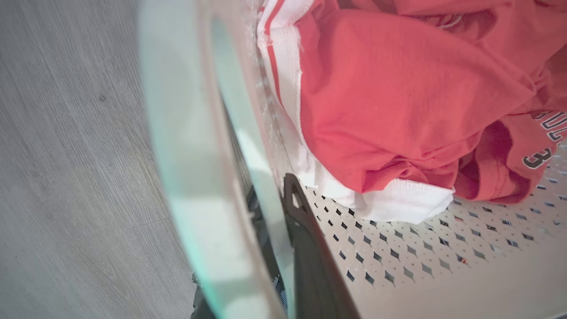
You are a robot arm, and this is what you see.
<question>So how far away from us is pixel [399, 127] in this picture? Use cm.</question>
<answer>approx. 12.9 centimeters</answer>
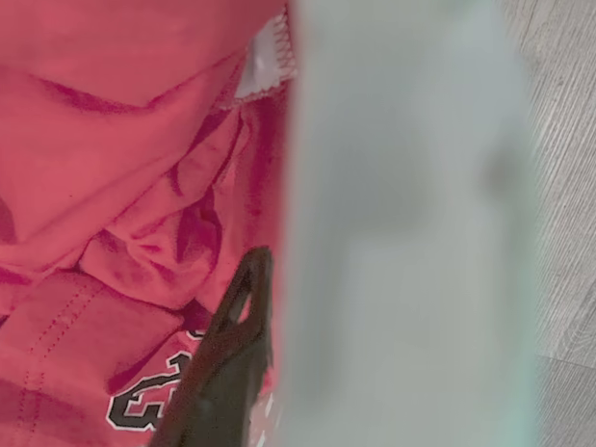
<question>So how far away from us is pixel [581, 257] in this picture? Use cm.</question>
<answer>approx. 36.2 centimeters</answer>
